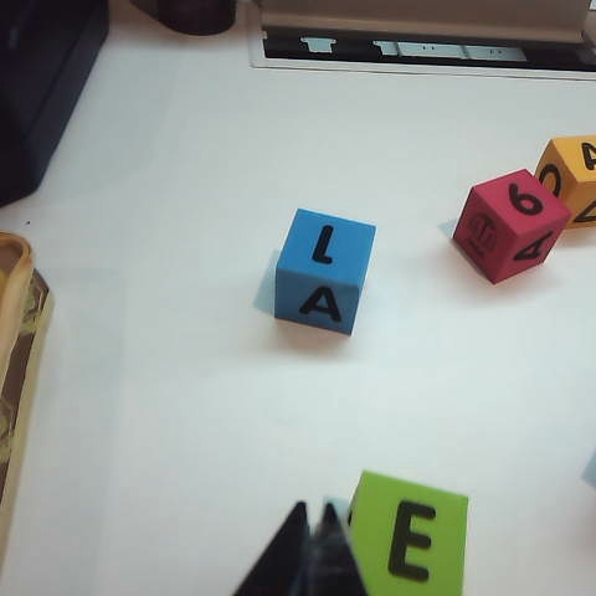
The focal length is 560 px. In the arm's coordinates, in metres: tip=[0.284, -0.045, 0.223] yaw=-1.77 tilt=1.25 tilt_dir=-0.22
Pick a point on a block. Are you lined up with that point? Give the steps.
Block: at (324, 272)
Where the gripper would land if lowered straight down: below the picture
Offset right in the picture ~ -0.007 m
Offset up in the picture ~ 0.191 m
Picture right, in the arm's axes = (cos(yaw), sin(yaw)) = (cos(-1.77), sin(-1.77)) = (-0.198, -0.980)
Picture up, in the arm's axes = (-sin(yaw), cos(yaw)) = (0.980, -0.198)
Move = offset right * picture right + offset up * picture up = -0.007 * (-0.198, -0.980) + 0.191 * (0.980, -0.198) = (0.189, -0.031) m
New position = tip + move = (0.284, -0.045) + (0.189, -0.031) = (0.473, -0.076) m
Distance to move = sqrt(0.189**2 + (-0.031)**2) = 0.192 m
Lined up (within 0.02 m)? 0.192 >= 0.02, so no
